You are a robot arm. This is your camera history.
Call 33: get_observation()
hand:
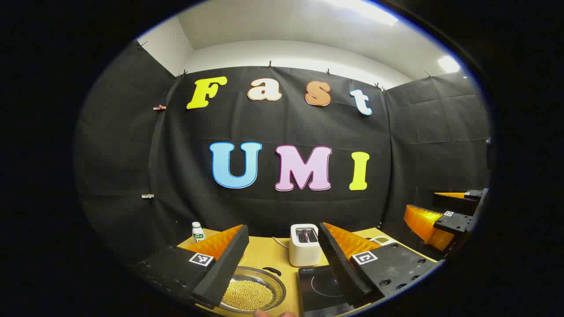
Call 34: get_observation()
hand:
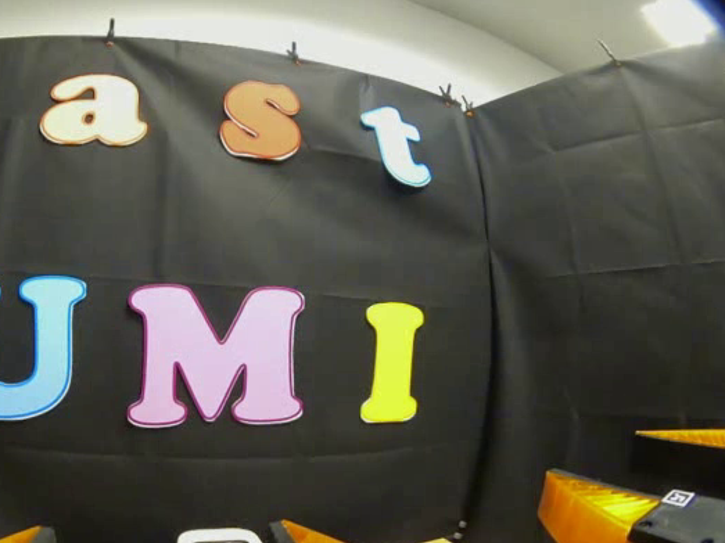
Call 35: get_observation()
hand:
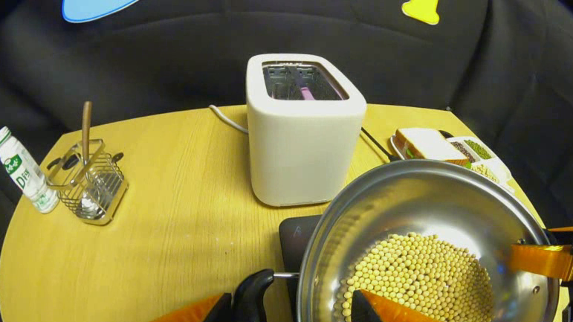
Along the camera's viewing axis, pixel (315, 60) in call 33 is 894 millimetres out.
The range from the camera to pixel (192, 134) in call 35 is 455 millimetres.
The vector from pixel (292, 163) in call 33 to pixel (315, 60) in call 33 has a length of 1027 millimetres.
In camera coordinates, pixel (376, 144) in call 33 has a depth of 864 millimetres.
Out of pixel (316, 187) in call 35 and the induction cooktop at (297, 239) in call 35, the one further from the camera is pixel (316, 187) in call 35.
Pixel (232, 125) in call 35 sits 472 millimetres from the camera.
